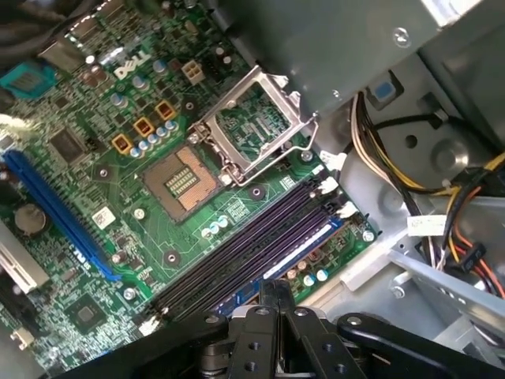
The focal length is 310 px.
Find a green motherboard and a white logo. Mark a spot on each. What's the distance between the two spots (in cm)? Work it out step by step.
Green motherboard: pixel (83, 134), depth ≈ 21.1 cm
White logo: pixel (139, 59), depth ≈ 21.1 cm
Difference across the image ≈ 6.4 cm
Depth difference = 21.1 - 21.1 = 0.0 cm
Total distance = √(difference across the image² + depth difference²) = √(6.4² + 0.0²) = 6.4 cm
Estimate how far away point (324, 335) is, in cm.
9.5
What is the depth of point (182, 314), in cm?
21.2
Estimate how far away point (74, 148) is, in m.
0.209
